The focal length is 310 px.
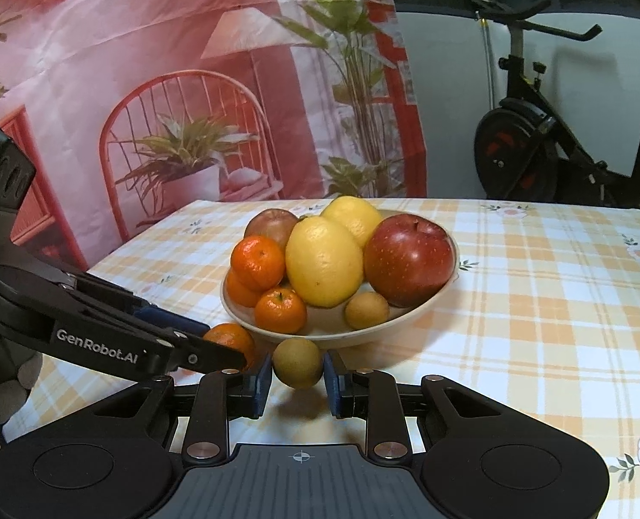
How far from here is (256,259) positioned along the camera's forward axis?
0.704ft

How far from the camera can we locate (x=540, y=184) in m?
0.97

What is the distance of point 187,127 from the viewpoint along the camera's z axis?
64.0cm

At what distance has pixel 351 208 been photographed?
0.25 m

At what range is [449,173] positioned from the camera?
1.38m

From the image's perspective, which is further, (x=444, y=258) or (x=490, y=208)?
(x=490, y=208)

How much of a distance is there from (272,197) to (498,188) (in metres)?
0.99

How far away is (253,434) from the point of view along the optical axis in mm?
155

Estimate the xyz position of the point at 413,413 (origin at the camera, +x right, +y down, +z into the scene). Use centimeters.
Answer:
(2.9, 4.6, 8.6)

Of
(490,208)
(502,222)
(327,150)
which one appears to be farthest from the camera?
(327,150)

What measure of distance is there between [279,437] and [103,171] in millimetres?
696

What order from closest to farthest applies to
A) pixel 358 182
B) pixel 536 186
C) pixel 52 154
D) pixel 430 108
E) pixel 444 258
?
pixel 444 258, pixel 52 154, pixel 358 182, pixel 536 186, pixel 430 108

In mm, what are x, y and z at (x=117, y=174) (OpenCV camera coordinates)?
(-451, -202, 597)

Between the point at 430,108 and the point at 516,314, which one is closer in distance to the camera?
the point at 516,314

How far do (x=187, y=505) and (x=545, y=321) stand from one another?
22.5cm

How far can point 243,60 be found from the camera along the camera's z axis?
0.64 m

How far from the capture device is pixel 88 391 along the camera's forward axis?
20.1cm

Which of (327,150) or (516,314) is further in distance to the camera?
(327,150)

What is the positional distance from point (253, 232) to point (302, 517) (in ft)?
0.80

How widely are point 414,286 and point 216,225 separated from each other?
37.5 cm

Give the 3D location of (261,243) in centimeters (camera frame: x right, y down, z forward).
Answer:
(-4.0, -1.1, 22.0)

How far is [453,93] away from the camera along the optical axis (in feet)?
4.03

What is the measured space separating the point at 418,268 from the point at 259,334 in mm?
107
